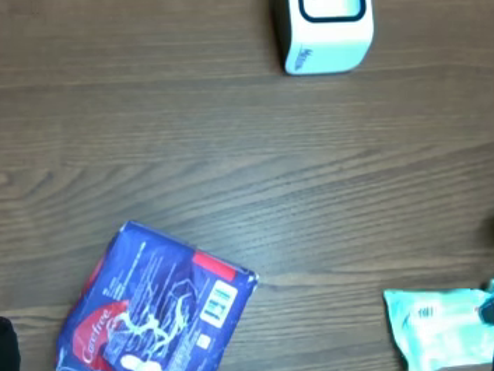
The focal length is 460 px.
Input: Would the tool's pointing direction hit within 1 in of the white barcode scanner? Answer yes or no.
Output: No
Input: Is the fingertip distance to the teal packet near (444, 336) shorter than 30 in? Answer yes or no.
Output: Yes
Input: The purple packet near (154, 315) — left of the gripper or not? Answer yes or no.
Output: Yes
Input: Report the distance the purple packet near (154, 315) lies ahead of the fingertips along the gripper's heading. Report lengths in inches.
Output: Approx. 7.6 in
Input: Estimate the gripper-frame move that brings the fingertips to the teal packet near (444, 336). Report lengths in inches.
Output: 7.2 in to the right, then 9.5 in down, then 9.7 in forward
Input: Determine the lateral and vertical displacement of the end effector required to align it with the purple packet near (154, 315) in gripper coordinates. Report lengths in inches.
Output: 2.8 in to the left, then 6.7 in down
